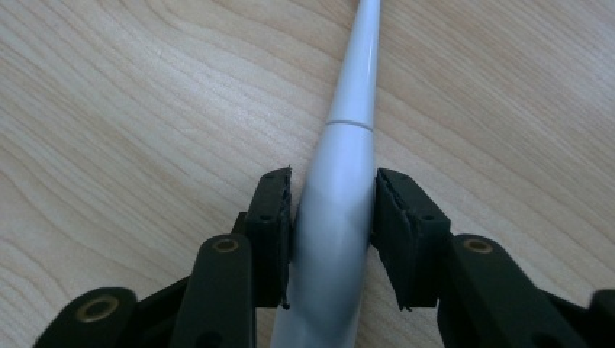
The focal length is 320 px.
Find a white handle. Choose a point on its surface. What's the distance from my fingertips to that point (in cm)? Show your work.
Where the fingertips would meet: at (331, 192), depth ≈ 11.2 cm
White handle: at (341, 210), depth ≈ 8.3 cm
Ahead = object depth − fingertip depth = 8.3 − 11.2 = -2.9 cm
Right of the fingertips ≈ 0.0 cm
Down from the fingertips ≈ 0.3 cm
Total distance = √(ahead² + right² + down²) = √((-2.9)² + 0.0² + 0.3²) = 2.9 cm
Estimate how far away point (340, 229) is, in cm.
8.2
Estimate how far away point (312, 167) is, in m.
0.089
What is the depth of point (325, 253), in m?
0.081
